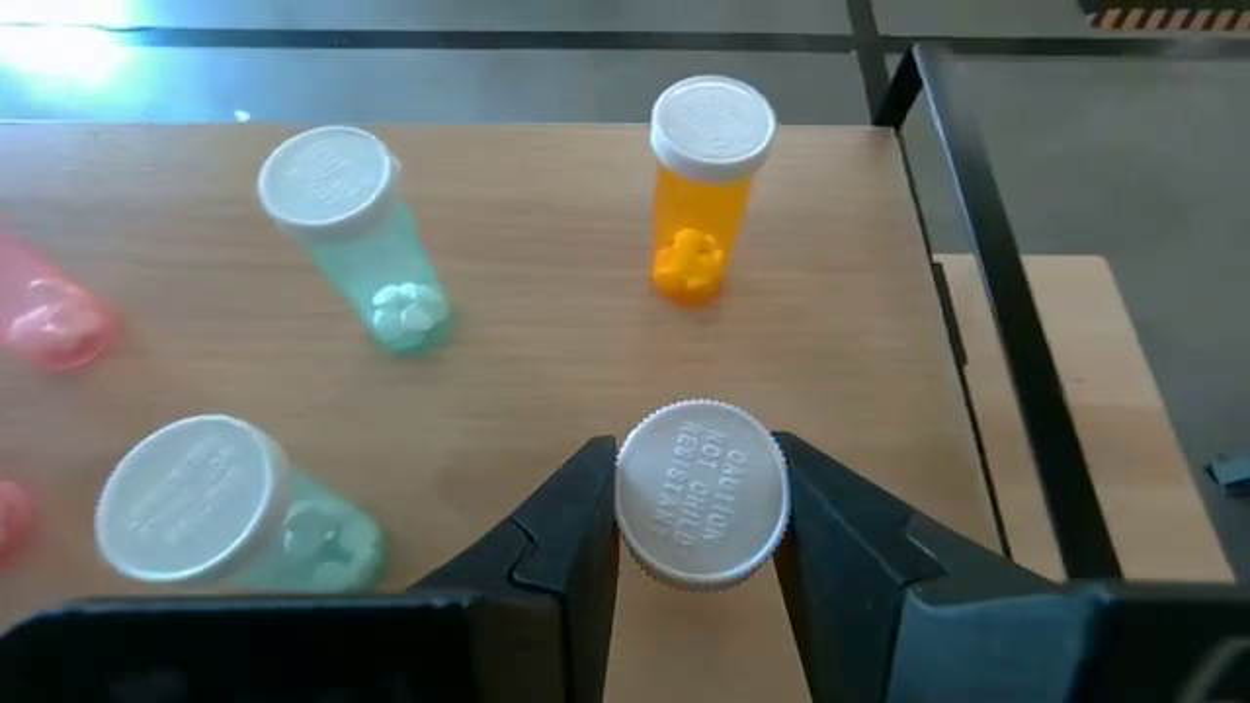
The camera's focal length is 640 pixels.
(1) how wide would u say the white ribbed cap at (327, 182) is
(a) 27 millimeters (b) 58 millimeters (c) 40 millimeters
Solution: (a) 27 millimeters
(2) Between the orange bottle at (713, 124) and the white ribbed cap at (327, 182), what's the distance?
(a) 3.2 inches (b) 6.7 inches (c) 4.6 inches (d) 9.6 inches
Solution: (a) 3.2 inches
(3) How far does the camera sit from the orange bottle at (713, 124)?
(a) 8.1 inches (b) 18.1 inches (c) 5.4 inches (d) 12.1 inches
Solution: (c) 5.4 inches
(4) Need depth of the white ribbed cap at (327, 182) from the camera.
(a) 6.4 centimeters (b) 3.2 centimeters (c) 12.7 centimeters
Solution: (c) 12.7 centimeters
